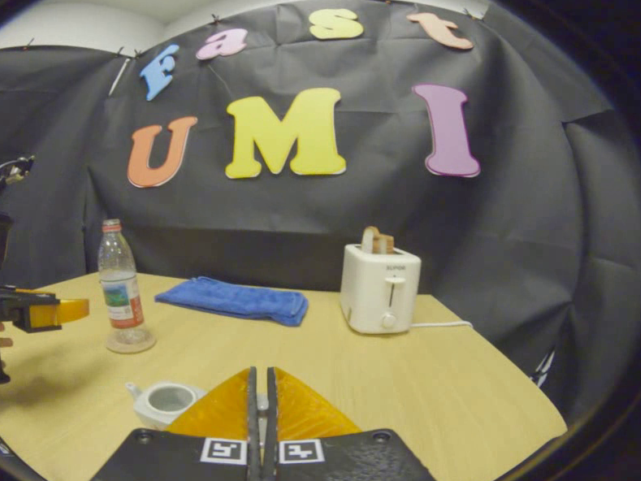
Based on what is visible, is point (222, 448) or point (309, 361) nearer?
point (222, 448)

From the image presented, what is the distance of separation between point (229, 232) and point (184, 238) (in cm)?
17.3

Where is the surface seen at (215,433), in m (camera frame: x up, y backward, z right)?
(-0.079, -0.063, -0.033)

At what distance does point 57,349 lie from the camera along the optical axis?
212mm

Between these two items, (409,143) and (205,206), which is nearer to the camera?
(409,143)

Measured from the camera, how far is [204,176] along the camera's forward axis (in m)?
0.745

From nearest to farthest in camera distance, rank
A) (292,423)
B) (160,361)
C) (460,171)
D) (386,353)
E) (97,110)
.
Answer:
1. (292,423)
2. (160,361)
3. (386,353)
4. (460,171)
5. (97,110)

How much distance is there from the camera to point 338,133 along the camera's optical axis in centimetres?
65.6

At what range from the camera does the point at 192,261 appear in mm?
759

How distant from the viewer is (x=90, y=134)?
2.473ft

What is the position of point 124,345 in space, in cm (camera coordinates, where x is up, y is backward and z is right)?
(-19.3, -29.3, -30.6)

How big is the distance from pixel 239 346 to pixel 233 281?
0.403 m

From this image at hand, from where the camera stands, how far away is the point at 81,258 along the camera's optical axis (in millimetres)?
775

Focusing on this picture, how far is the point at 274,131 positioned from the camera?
69.7 cm

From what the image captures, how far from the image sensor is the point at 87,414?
0.124 metres

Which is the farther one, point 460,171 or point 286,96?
point 286,96

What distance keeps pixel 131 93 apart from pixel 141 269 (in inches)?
37.99

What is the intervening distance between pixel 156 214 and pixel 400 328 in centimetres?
83.8

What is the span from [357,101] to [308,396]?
0.762m

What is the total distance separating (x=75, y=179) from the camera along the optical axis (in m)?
0.720

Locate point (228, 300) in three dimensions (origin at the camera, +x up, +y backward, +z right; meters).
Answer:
(-0.156, -0.550, -0.207)

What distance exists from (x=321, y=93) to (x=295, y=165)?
275 millimetres

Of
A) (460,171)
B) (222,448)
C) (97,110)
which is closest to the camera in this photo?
(222,448)
